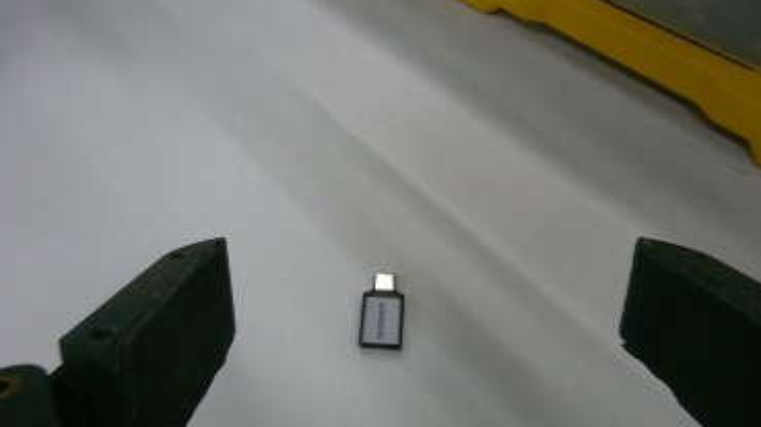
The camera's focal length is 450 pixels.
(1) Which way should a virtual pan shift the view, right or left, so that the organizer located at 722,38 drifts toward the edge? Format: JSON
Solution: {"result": "left"}
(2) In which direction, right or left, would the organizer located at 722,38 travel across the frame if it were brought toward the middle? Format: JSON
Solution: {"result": "left"}
